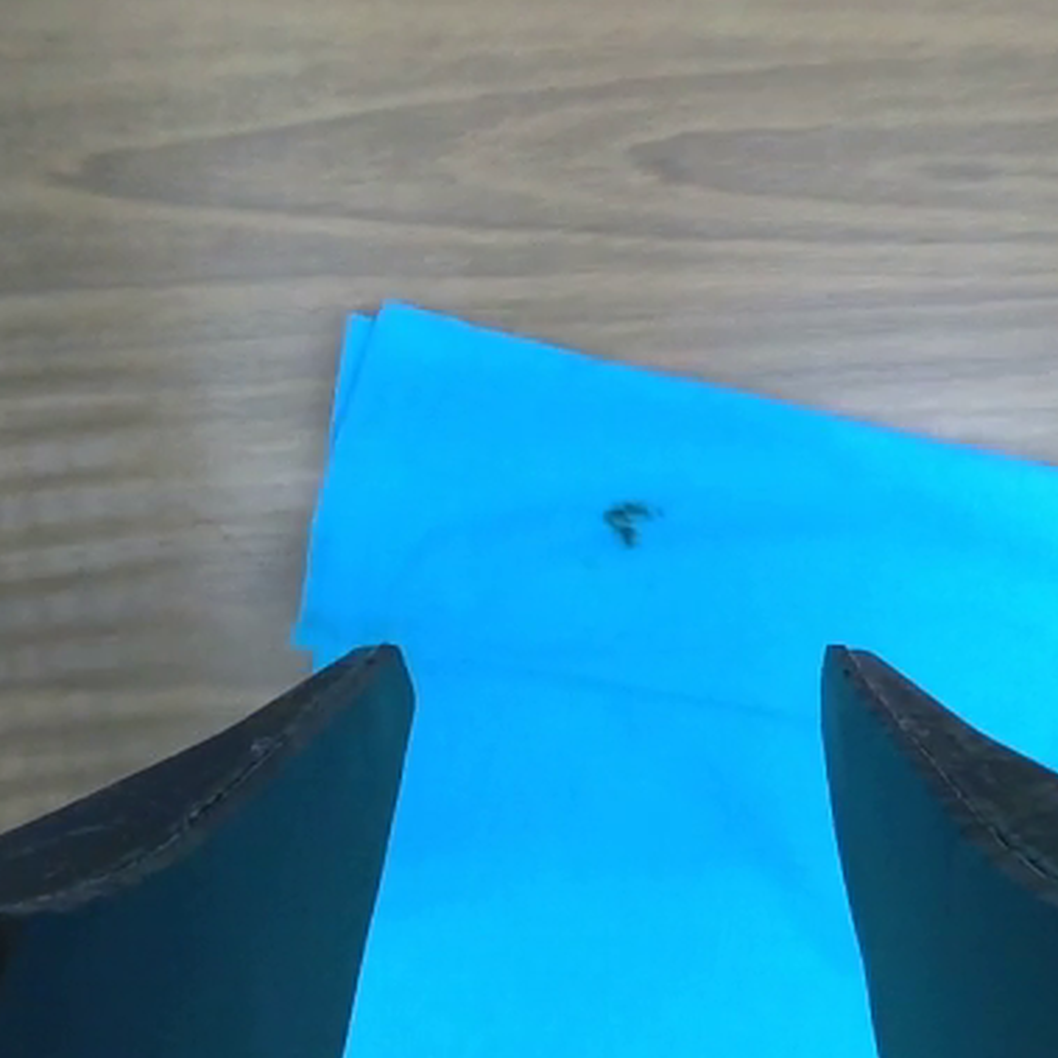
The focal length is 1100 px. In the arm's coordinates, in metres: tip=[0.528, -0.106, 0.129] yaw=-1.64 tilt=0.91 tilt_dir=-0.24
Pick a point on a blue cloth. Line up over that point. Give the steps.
Blue cloth: pixel (612, 559)
Going straight down, the gripper lands at: (537, 624)
Error right in the image ≈ 0.017 m
Error up in the image ≈ 0.015 m
Image right, in the arm's axes = (cos(yaw), sin(yaw)) = (cos(-1.64), sin(-1.64)) = (-0.069, -0.998)
Image up, in the arm's axes = (-sin(yaw), cos(yaw)) = (0.998, -0.069)
Move = error right · image right + error up · image up = 0.017 · (-0.069, -0.998) + 0.015 · (0.998, -0.069) = (0.014, -0.018) m
New position = tip + move = (0.528, -0.106) + (0.014, -0.018) = (0.542, -0.124) m
Distance to move = √(0.014² + (-0.018)²) = 0.023 m
Lined up before moving (within 0.02 m)? 0.023 ≥ 0.02, so no
